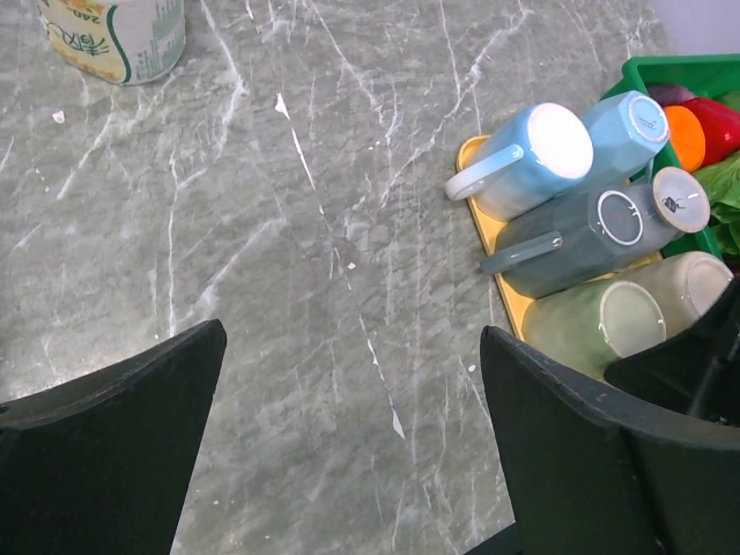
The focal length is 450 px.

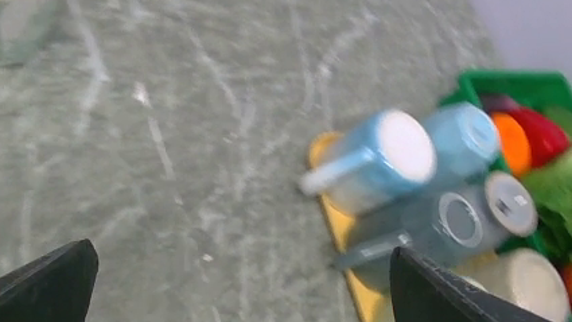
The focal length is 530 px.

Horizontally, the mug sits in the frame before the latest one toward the right.
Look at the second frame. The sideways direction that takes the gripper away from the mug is left.
